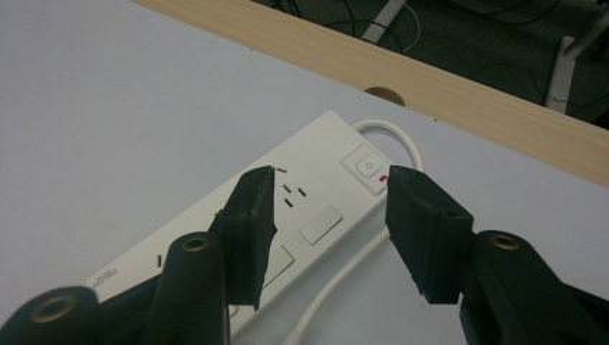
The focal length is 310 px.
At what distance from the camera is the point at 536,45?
123.9cm

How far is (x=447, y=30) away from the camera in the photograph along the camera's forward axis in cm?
126.9

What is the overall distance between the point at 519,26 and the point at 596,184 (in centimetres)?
137.6

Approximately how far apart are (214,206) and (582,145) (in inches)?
13.88

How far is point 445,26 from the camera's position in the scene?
128.3cm

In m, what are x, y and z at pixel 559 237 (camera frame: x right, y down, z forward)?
(0.195, 0.049, 0.236)

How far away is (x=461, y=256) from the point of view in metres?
0.07

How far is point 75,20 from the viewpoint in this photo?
13.59 inches

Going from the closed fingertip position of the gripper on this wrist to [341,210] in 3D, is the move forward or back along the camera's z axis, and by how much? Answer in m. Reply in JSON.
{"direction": "forward", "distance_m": 0.103}

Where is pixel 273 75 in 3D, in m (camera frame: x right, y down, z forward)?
(-0.030, -0.098, 0.312)

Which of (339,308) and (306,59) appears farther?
(306,59)

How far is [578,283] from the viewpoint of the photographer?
220 millimetres

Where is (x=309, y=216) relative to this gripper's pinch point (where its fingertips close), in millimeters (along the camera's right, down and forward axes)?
(-5, 21, 101)

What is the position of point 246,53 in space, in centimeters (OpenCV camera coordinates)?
(-6.0, -12.5, 32.6)

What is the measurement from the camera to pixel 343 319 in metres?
0.21

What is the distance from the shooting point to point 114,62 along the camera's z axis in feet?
1.04

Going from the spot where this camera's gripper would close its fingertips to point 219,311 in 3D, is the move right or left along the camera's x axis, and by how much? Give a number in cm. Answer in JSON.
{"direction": "left", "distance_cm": 2.4}

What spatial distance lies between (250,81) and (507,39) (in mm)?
1367

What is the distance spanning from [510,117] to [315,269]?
0.26 meters

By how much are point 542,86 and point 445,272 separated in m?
1.39

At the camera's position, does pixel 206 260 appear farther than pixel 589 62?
No

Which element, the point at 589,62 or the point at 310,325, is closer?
the point at 310,325

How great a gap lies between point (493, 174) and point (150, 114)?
0.31 m

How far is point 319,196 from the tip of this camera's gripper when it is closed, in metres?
0.11

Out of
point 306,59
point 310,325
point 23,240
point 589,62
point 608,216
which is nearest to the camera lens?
point 310,325

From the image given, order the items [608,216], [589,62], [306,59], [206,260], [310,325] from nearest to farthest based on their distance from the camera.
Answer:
[206,260] → [310,325] → [608,216] → [306,59] → [589,62]

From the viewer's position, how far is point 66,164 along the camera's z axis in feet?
0.84
